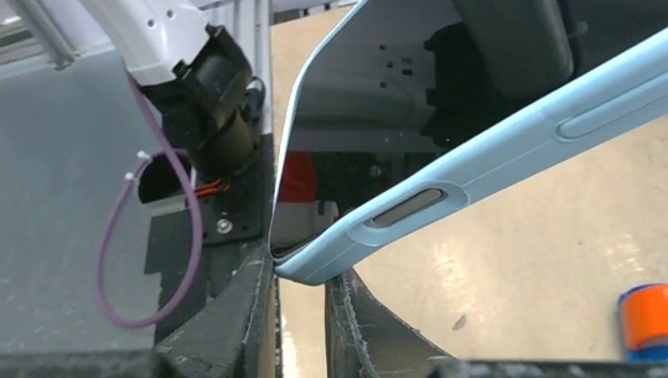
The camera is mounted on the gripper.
Estimate the distance between the camera and pixel [528, 13]. Use centimetres.
8.2

Tell me the distance between the camera and pixel [425, 321]. Use centimetres.
41.5

How much distance separates the camera from the dark screen at [419, 78]? Use centimetres.
10.2

From where the camera stands, is pixel [77, 294] or pixel [55, 14] closer?
pixel [77, 294]

Are the camera and pixel [449, 249] separated by more than 70 cm? (yes/no)
No.

